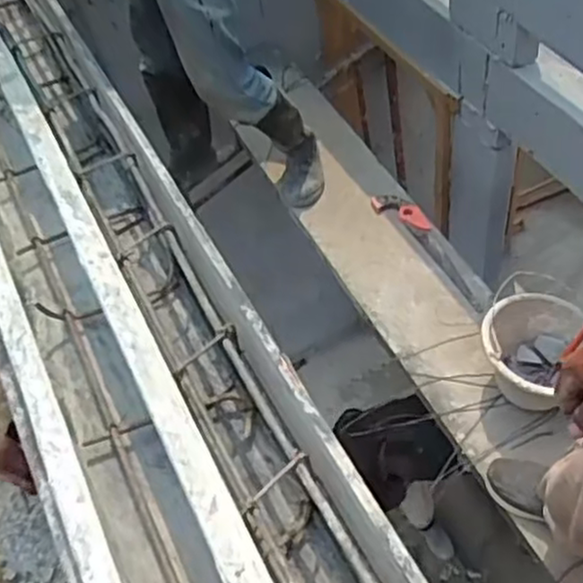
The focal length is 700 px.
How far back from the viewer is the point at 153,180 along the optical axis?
1036 mm

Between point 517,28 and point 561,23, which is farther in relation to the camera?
point 517,28

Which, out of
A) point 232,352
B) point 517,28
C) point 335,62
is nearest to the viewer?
point 232,352

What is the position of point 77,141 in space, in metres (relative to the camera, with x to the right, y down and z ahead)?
(-0.388, -0.281, 1.375)

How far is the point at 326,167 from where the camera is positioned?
6.329ft

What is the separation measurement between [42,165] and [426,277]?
919mm

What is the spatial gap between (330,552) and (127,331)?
35.6 centimetres

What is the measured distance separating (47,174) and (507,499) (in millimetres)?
975

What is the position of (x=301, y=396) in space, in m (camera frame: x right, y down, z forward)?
(0.015, 0.117, 0.780)

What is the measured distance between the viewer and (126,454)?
3.071 feet

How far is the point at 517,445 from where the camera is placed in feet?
4.57

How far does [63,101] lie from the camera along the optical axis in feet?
4.64

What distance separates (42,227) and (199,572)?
614mm

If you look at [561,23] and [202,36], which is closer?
[561,23]

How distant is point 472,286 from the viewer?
164.8cm

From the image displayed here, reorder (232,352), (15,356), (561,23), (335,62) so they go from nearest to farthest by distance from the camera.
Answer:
(232,352) → (15,356) → (561,23) → (335,62)

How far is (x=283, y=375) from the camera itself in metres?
0.80

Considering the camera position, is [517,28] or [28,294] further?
[517,28]

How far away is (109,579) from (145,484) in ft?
0.51

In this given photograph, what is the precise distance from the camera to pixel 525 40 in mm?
1474

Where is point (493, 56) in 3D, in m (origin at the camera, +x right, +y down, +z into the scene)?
(0.483, -0.559, 1.595)

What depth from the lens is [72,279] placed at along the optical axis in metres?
1.15

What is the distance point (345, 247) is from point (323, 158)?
0.31m
